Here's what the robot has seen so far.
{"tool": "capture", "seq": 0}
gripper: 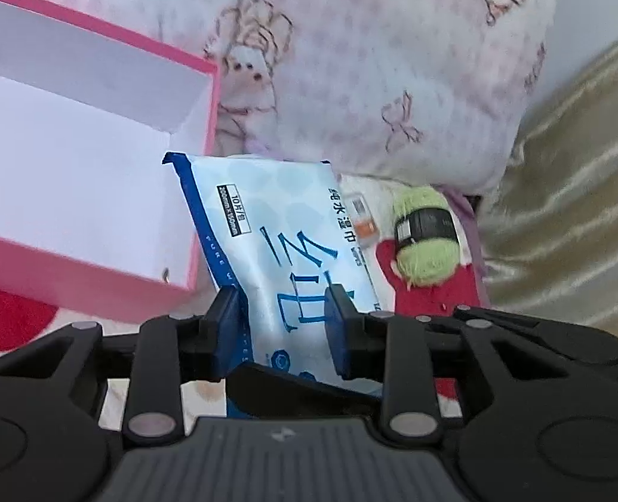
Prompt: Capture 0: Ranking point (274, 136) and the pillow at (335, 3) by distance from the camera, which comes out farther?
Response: point (274, 136)

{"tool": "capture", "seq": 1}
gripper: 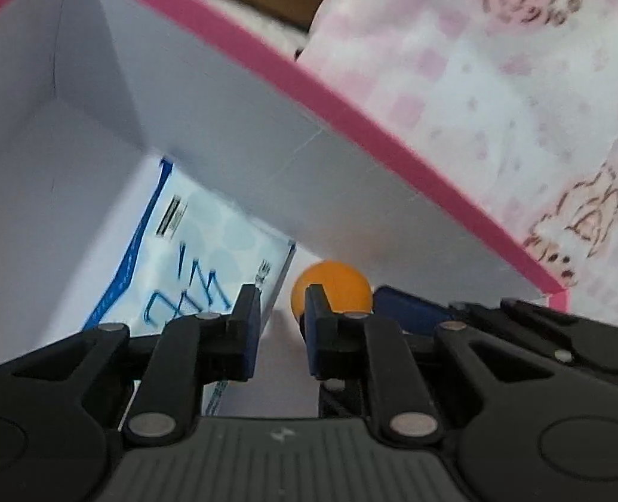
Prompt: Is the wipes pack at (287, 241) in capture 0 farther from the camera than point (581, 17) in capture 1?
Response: No.

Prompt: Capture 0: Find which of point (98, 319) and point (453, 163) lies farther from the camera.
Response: point (453, 163)

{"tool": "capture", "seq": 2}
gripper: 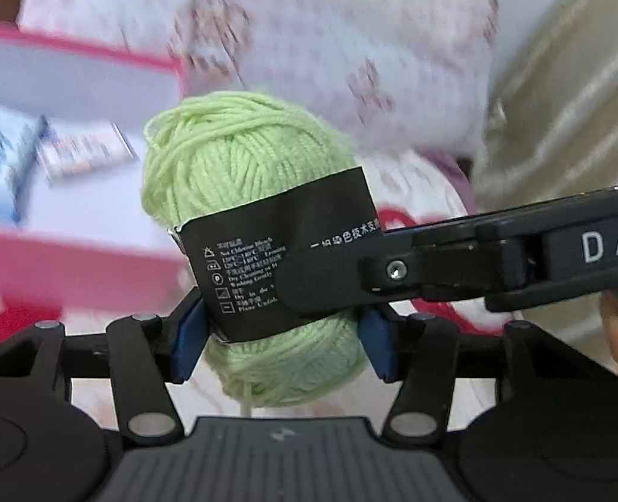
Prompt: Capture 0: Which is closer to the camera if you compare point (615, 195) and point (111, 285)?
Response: point (111, 285)

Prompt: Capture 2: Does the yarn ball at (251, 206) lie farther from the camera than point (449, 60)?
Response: No.

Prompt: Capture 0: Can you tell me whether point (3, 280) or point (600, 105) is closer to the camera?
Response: point (3, 280)

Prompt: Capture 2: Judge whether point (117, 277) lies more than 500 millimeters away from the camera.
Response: No.

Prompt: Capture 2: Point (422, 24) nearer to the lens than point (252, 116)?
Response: No.

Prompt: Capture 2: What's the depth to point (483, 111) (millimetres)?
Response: 643

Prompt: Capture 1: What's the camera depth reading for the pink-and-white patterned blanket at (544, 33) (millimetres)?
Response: 185

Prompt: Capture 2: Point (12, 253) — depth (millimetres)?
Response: 236

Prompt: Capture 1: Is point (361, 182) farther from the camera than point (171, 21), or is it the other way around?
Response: point (361, 182)

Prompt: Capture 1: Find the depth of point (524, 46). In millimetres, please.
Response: 192

